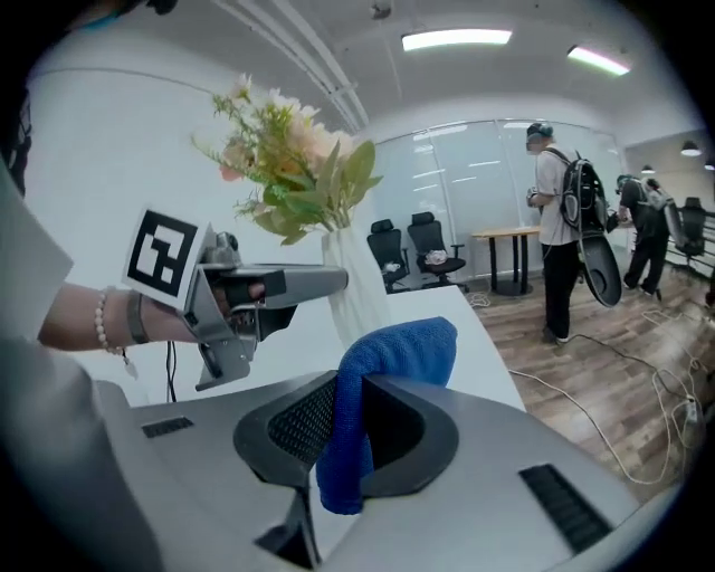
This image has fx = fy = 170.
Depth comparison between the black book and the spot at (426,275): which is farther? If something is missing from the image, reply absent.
absent
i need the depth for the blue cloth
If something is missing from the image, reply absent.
Around 0.09 m
